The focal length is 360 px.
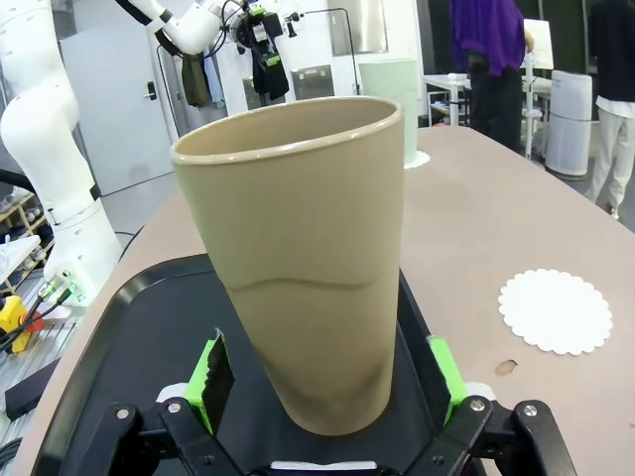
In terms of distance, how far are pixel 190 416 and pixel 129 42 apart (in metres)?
4.110

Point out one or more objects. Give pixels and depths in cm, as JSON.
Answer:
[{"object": "counter", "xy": [476, 218], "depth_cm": 36.0}, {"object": "tray", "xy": [128, 327], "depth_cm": 27.5}, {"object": "bare coaster", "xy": [554, 308], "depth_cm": 23.0}]

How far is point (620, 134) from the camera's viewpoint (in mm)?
1630

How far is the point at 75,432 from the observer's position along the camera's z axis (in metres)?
0.182

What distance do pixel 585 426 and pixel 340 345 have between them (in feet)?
0.512

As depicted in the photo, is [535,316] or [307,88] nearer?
[535,316]

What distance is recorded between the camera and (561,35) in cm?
325.7

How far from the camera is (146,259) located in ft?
1.261

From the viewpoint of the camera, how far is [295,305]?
0.391 ft

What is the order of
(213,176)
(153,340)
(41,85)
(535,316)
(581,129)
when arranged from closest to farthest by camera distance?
(213,176) → (535,316) → (153,340) → (41,85) → (581,129)

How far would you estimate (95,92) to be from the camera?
3081 millimetres

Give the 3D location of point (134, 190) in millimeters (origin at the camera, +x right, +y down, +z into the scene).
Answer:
(-2044, -616, 3495)

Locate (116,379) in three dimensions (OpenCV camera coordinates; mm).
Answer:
(-154, 98, 225)

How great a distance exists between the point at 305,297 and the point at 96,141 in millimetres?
4253

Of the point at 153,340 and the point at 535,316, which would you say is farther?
the point at 153,340

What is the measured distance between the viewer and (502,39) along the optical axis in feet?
4.867

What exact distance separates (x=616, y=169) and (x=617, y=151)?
119mm

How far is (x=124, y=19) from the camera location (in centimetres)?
280.8
